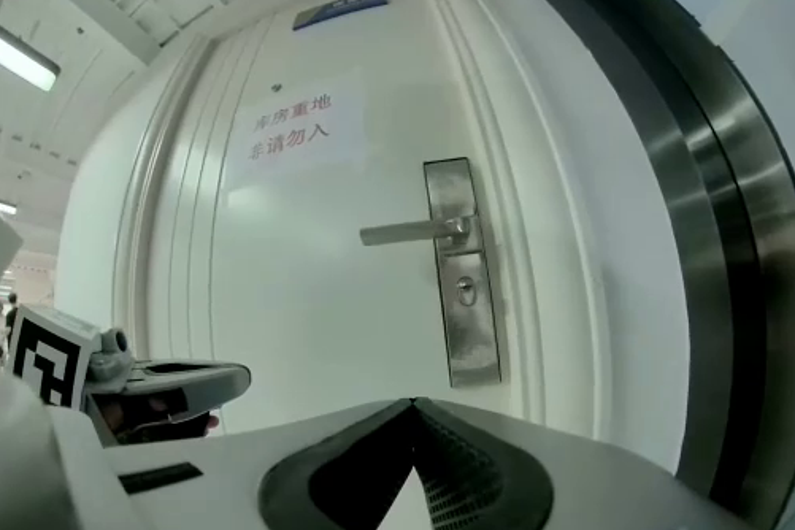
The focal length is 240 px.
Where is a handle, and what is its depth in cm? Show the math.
Position in the image: (435, 229)
Endpoints: (360, 235), (468, 227)
Apparent size = sqrt((468 - 360)^2 + (235 - 227)^2) = 108 px
Physical size: about 12.7 cm
Distance from the camera = focal length * physical size / apparent size = 240 * 12.7 / 108 = 28.2 cm
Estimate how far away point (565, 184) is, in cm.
26.9
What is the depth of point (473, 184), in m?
0.338
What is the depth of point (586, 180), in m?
0.270
